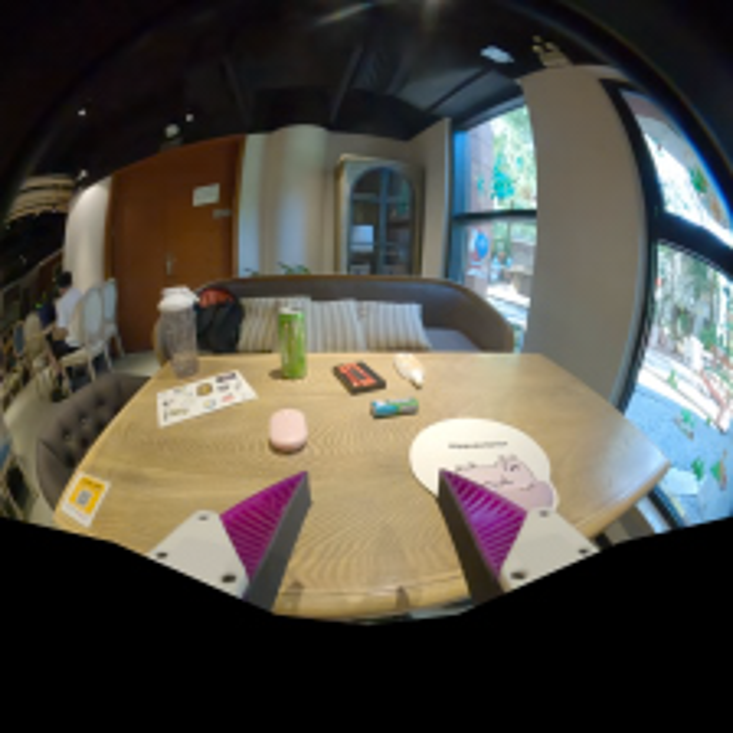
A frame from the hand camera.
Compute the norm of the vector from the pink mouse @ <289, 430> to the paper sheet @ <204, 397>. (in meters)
0.247

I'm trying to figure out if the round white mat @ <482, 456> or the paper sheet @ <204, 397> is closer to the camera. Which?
round white mat

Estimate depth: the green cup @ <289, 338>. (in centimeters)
58.3

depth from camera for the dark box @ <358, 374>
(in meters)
0.615

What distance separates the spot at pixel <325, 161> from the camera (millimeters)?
2540

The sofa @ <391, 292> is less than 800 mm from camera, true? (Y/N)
N

